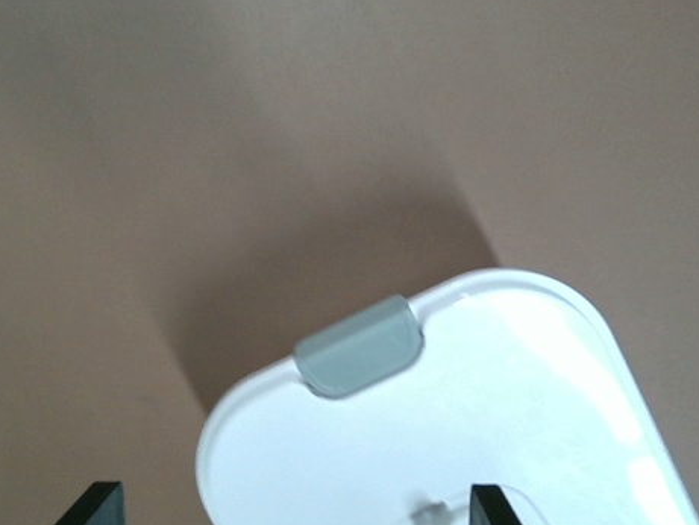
how far is it the clip located at column 360, row 348 to the lid located at column 526, row 378
(Unit: meters)
Answer: 0.087 m
Depth check: is the point at column 293, row 93 in front of the point at column 375, row 489 from the camera's point of view? Write 1 for yes and 0 for no.
Answer: 0
What depth would a depth sensor at the camera report for the lid located at column 526, row 378, in meters?
Answer: 0.301 m
Judge whether the point at column 645, row 157 lies more than 0.2 m away from the camera. Write 1 for yes and 0 for no.
Answer: 1
Work out how far the clip located at column 360, row 348 is from the camera's viewpoint. (Unit: meters)
Answer: 0.296 m
Estimate the distance from the camera to the point at column 319, row 314. (Unit: meters)
Answer: 0.456 m
In the actual world, the point at column 645, row 157 is how far from the point at column 319, row 314, in meters?
Answer: 0.268 m
Need depth of the point at column 64, row 111 from the camera. (Unit: meters)
Answer: 0.444 m
